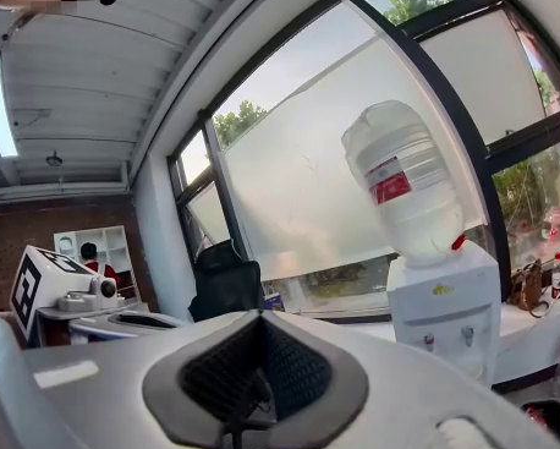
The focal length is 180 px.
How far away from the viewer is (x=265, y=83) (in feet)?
4.182

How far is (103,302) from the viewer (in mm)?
124

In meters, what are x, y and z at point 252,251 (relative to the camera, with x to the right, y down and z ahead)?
(-0.238, 0.236, 1.590)

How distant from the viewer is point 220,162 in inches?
64.28

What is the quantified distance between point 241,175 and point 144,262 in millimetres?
2310

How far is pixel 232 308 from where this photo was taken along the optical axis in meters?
0.979

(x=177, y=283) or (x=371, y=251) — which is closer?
(x=371, y=251)

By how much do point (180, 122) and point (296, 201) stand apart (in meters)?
1.589

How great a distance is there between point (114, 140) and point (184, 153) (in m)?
0.991

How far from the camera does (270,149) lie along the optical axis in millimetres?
1341

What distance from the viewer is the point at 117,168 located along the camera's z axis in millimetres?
2270

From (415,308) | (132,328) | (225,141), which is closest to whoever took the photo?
(132,328)

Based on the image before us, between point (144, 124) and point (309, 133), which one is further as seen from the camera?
point (144, 124)

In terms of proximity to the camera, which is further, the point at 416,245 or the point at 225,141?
the point at 225,141

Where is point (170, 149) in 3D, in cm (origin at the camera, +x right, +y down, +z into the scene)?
(-142.1, -99.1, 208.2)

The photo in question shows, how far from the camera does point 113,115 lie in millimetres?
1399

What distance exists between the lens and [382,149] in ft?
1.460

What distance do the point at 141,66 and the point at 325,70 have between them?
1604 mm

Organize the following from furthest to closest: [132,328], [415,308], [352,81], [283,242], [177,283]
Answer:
[177,283] → [283,242] → [352,81] → [415,308] → [132,328]

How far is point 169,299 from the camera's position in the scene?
208.9 cm

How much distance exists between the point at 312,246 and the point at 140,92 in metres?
2.227

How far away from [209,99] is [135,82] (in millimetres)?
785

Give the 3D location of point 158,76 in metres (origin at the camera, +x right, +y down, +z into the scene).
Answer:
(-1.145, -1.457, 1.278)
